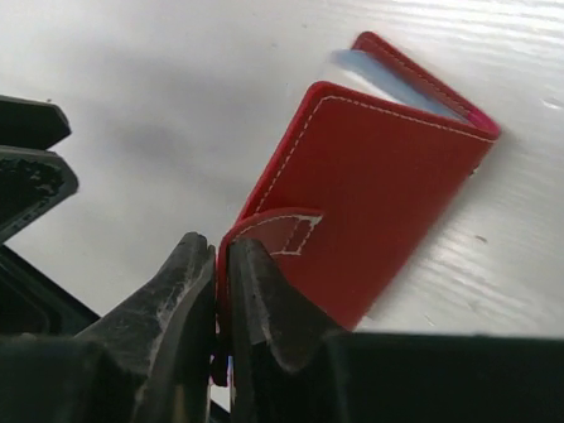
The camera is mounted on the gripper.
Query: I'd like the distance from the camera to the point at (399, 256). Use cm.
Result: The point at (399, 256) appears at a camera distance of 21.6 centimeters.
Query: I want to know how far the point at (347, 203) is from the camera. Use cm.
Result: The distance between the lens and the point at (347, 203) is 18.4 centimeters.
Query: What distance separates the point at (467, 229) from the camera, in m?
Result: The z-distance from the camera to the point at (467, 229) is 0.222 meters.
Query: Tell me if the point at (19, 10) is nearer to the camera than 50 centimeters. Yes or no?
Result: Yes.
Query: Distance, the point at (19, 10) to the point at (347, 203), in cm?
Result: The real-world distance between the point at (19, 10) and the point at (347, 203) is approximately 29.4 centimeters.
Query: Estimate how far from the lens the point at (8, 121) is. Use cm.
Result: The point at (8, 121) lies at roughly 21.4 centimeters from the camera.
